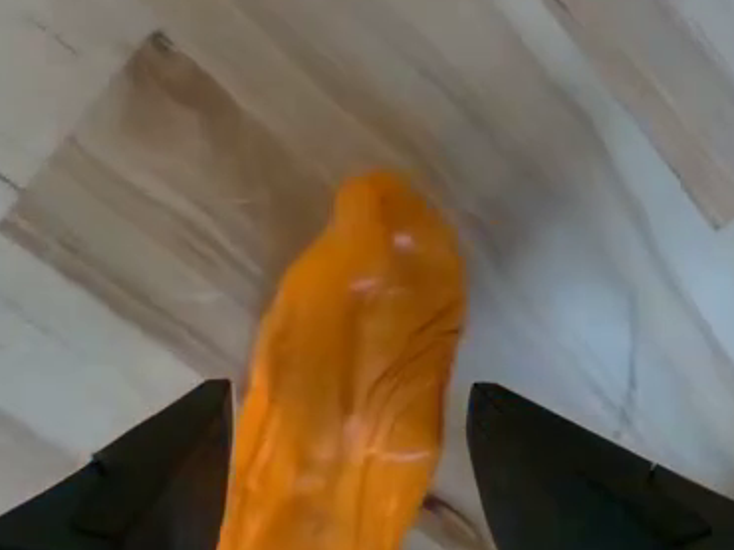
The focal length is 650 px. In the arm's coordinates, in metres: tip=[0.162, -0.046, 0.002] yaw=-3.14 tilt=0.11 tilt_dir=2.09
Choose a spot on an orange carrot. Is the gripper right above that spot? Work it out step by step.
Orange carrot: pixel (348, 433)
Spot straight below the gripper: (363, 413)
Offset right in the picture: about -0.003 m
Offset up in the picture: about -0.003 m
Picture right, in the arm's axes = (cos(yaw), sin(yaw)) = (cos(-3.14), sin(-3.14)) = (-1.000, -0.002)
Picture up, in the arm's axes = (-sin(yaw), cos(yaw)) = (0.002, -1.000)
Move = offset right * picture right + offset up * picture up = -0.003 * (-1.000, -0.002) + (-0.003) * (0.002, -1.000) = (0.003, 0.003) m
Goal = tip + move = (0.162, -0.046) + (0.003, 0.003) = (0.165, -0.043) m
Distance to move = sqrt(0.003^2 + 0.003^2) = 0.004 m
Lined up (within 0.02 m)? 0.004 < 0.02, so yes
